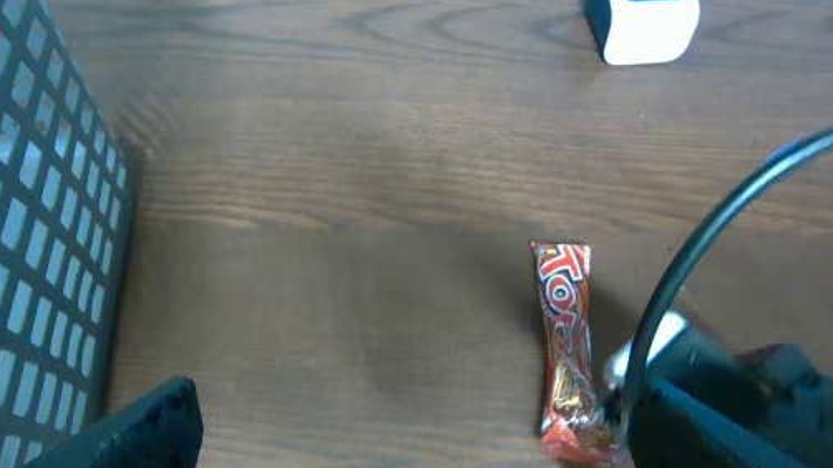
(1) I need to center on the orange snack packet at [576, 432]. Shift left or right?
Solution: right
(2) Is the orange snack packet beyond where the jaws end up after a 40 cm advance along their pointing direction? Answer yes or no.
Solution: no
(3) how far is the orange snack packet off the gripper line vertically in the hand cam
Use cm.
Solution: down by 21.1 cm
